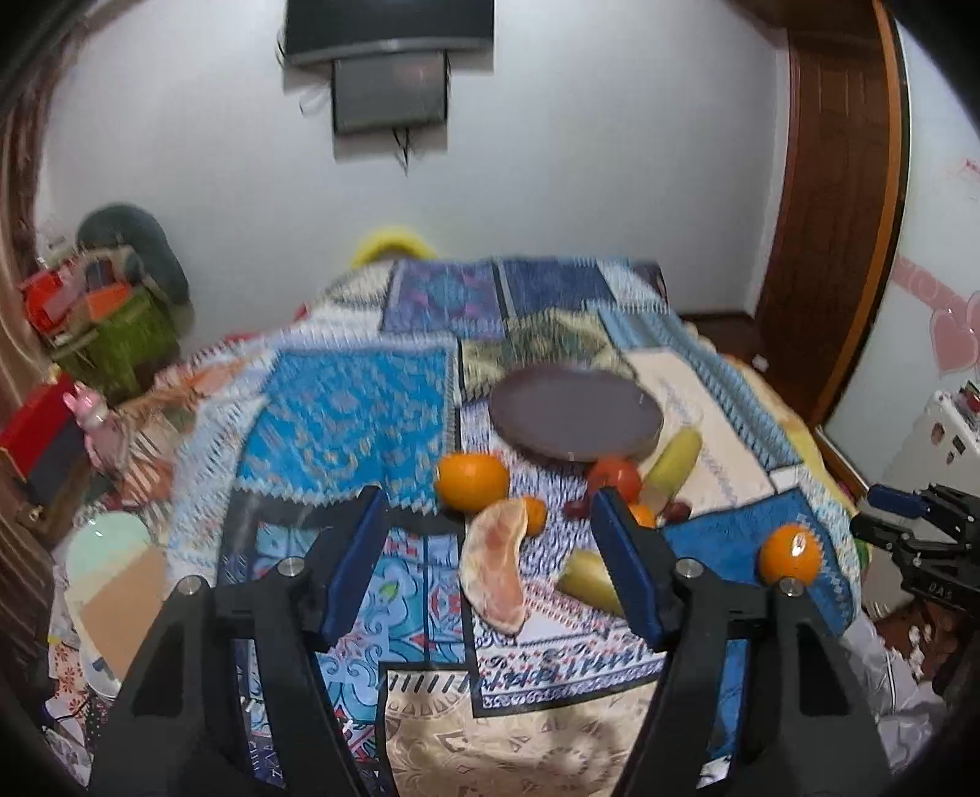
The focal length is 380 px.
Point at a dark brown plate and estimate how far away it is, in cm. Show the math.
Pixel: (573, 413)
Edge pixels: (490, 396), (660, 431)
Apparent size = √((660 - 490)² + (431 - 396)²) = 174 px
Real size ≈ 18.6 cm
Distance from the camera = focal length · real size / apparent size = 380 · 18.6 / 174 = 40.6 cm
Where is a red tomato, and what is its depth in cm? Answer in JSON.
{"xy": [614, 471], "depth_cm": 29.7}
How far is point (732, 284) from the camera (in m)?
1.85
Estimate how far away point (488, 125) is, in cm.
111.5
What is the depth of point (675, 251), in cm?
162.3
